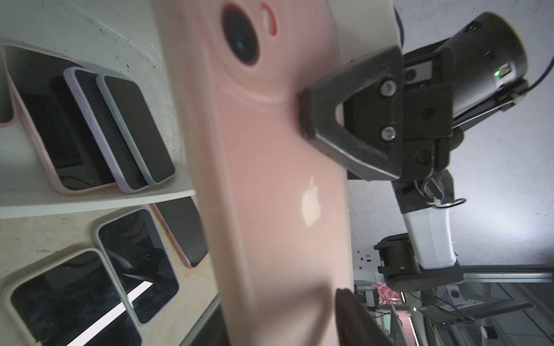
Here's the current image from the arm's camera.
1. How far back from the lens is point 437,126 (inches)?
About 4.2 inches.
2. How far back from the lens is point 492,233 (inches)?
About 26.7 inches.
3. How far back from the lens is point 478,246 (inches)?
About 27.7 inches.
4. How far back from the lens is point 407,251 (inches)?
About 14.7 inches.
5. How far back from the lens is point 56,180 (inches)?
About 8.4 inches.
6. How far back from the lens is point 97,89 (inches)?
About 10.1 inches.
